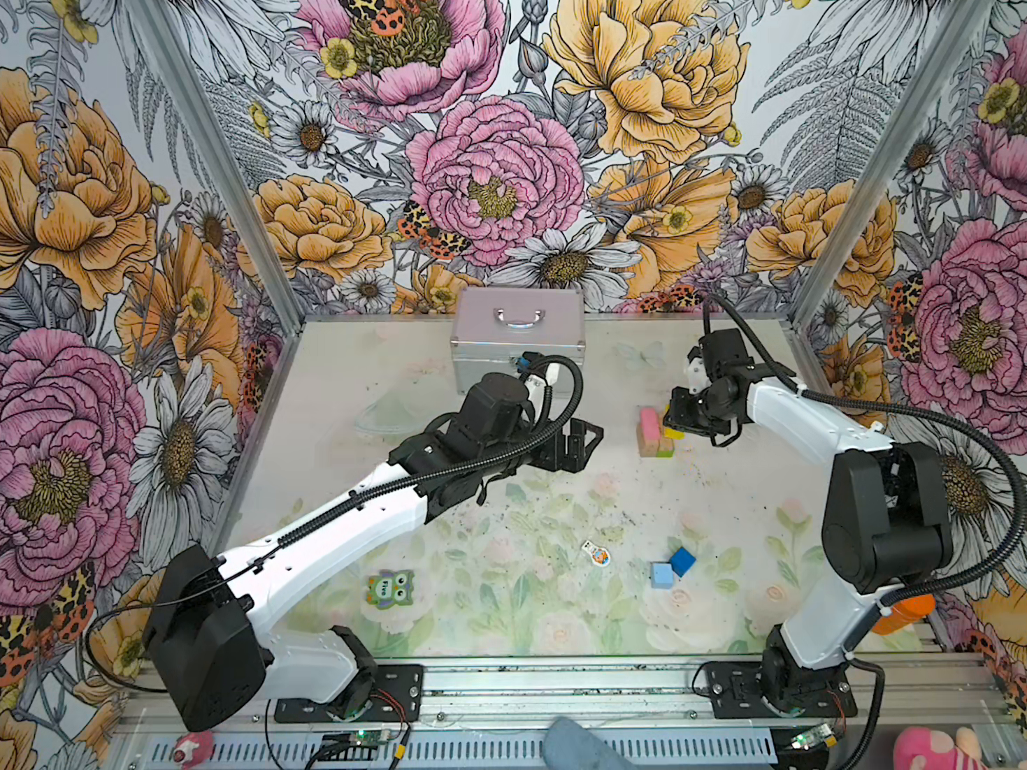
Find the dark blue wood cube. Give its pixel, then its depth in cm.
(681, 561), 86.1 cm
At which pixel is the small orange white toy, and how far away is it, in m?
(600, 555), 0.869 m
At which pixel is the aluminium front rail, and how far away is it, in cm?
(471, 715), 74.7 cm
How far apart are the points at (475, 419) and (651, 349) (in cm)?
71.1
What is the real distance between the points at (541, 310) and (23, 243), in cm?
72.7
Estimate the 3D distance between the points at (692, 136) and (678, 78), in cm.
10.6
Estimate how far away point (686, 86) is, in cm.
88.8
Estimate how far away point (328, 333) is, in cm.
123.3
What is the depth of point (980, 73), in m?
0.784
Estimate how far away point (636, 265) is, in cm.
116.7
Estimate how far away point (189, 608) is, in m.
0.458
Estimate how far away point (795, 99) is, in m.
0.903
